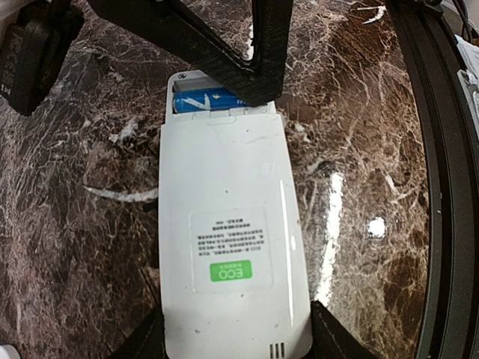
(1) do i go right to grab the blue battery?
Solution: No
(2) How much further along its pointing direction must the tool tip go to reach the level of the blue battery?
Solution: Approximately 5.6 cm.
